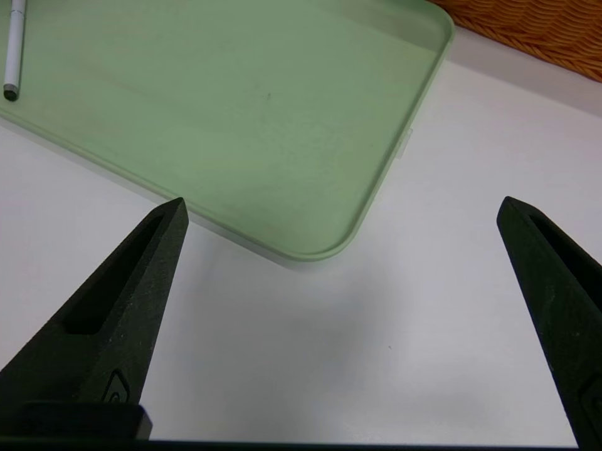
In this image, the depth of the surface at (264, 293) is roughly 25.2 centimetres.
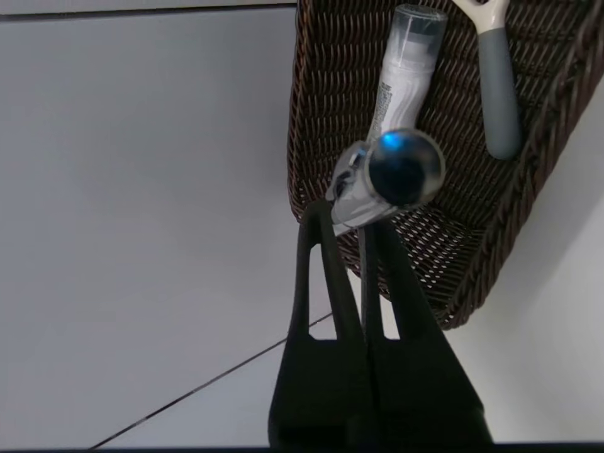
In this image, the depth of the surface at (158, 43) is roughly 25.5 centimetres.
